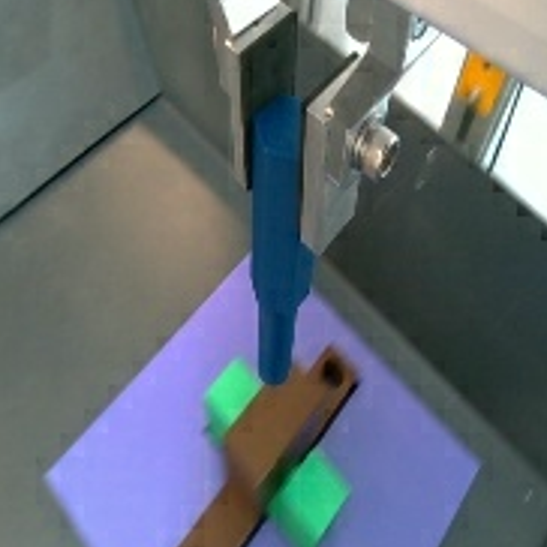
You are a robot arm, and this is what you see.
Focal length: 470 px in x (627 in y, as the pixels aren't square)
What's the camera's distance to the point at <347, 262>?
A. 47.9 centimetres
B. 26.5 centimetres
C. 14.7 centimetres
A.
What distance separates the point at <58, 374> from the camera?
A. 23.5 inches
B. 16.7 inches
B.
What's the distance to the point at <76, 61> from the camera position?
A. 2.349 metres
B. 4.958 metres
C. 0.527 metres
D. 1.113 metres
C.
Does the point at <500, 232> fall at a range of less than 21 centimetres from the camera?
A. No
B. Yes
A.
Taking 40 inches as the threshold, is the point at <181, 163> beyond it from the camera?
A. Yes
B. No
B.
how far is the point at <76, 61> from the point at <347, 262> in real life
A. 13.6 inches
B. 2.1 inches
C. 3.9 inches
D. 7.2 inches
A.
